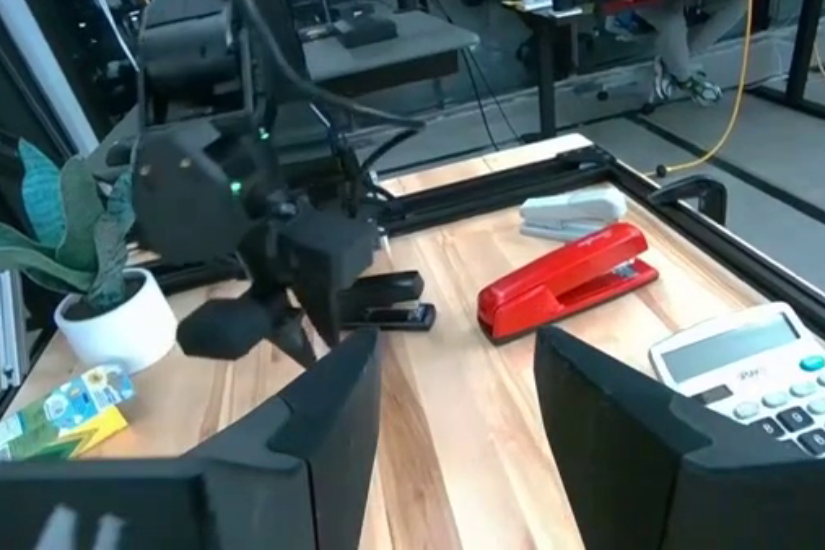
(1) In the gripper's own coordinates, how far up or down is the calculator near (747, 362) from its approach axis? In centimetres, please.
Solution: Down: 14.1 centimetres
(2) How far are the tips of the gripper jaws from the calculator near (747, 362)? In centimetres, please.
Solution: 34.4 centimetres
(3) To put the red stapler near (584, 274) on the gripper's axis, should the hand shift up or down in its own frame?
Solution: Down
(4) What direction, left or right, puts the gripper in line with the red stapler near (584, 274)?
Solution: Right
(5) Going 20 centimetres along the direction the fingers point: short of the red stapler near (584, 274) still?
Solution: Yep
